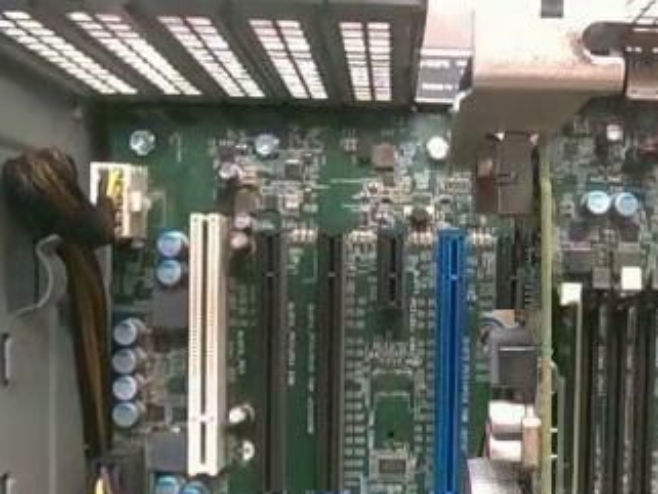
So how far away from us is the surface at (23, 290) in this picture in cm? 24.1 centimeters
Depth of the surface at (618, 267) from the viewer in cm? 26.8 centimeters
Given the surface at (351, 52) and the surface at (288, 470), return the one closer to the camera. the surface at (351, 52)
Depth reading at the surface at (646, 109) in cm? 26.9 centimeters
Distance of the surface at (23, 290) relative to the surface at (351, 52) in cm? 11.3 centimeters
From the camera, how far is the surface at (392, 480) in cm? 27.6 centimeters
